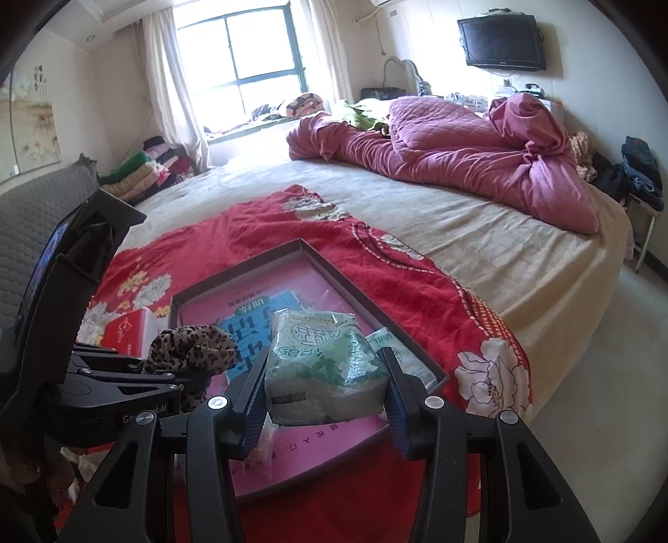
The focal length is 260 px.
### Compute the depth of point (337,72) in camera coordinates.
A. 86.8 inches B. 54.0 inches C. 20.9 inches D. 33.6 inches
A.

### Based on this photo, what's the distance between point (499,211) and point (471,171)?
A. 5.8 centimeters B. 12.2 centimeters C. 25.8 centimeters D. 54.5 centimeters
B.

